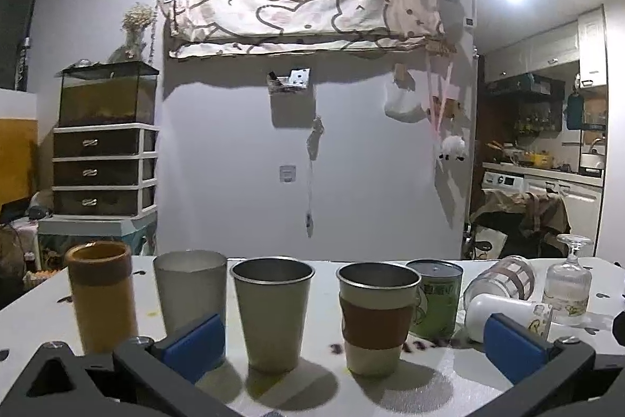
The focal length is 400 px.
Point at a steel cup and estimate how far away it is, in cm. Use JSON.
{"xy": [272, 312], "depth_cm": 34.9}
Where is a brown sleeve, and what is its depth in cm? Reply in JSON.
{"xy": [377, 316], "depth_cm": 35.1}
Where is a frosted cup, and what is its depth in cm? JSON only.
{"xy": [189, 294], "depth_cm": 33.2}
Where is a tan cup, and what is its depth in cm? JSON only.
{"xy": [101, 302], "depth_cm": 31.2}
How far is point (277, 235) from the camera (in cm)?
133.2
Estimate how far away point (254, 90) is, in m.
1.225
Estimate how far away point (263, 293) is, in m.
0.341
